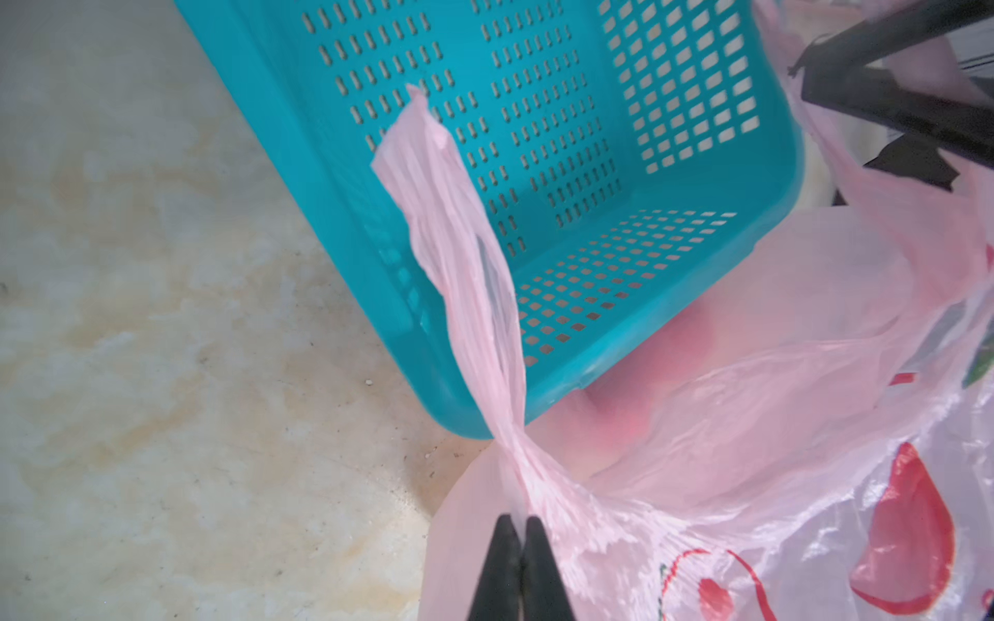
Query: How far does the hand have to reach forward to get level with the teal basket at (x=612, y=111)?
Result: 23 cm from the fingertips.
Query: Vertically, in the tool's frame, how far is it from the tool tip's line to the teal basket?
Result: Nudge it 10 cm up.
Query: how far left or right do the fingers have to go to be in line with the teal basket
Result: 8 cm to the right or so.
